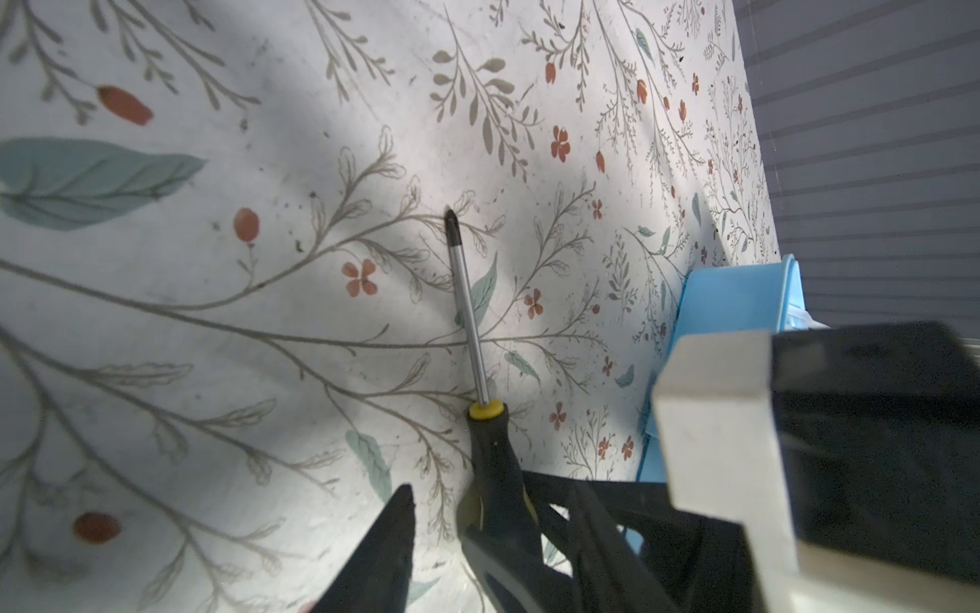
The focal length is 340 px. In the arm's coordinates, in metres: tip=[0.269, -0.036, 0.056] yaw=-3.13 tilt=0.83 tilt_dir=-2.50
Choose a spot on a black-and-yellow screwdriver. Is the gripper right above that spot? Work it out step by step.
Black-and-yellow screwdriver: pixel (508, 518)
Where the gripper would land: (405, 452)
Error right in the picture ≈ 0.035 m
Error up in the picture ≈ -0.027 m
Picture right, in the arm's axes = (cos(yaw), sin(yaw)) = (cos(-3.13), sin(-3.13)) = (-1.000, -0.012)
Picture up, in the arm's axes = (-sin(yaw), cos(yaw)) = (0.012, -1.000)
Move = error right × picture right + error up × picture up = 0.035 × (-1.000, -0.012) + (-0.027) × (0.012, -1.000) = (-0.035, 0.027) m
Goal = tip + move = (0.269, -0.036) + (-0.035, 0.027) = (0.234, -0.009) m
Distance to move = √((-0.035)² + 0.027²) = 0.044 m
Lined up (within 0.02 m)? 0.044 ≥ 0.02, so no
